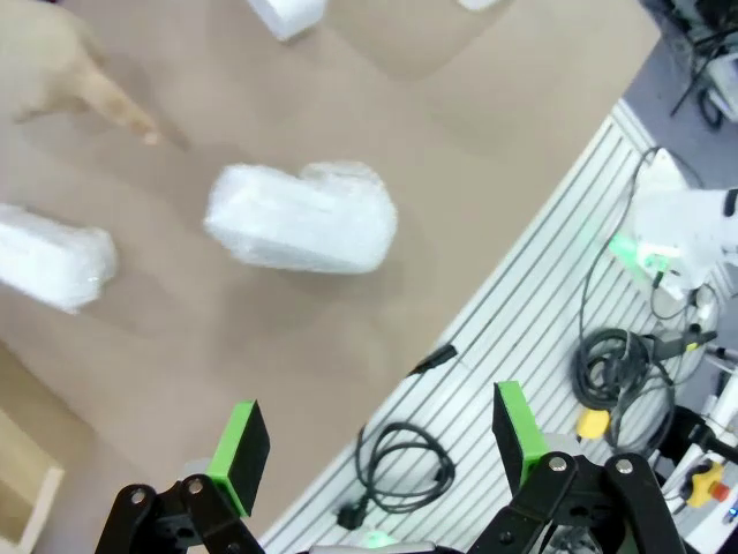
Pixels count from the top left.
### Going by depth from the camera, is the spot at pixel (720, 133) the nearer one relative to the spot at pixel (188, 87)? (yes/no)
no

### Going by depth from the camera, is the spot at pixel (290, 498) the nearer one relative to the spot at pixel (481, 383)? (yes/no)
yes

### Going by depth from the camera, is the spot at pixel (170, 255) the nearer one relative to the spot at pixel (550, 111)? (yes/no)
yes

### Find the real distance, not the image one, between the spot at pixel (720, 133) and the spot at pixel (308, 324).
265.4 cm

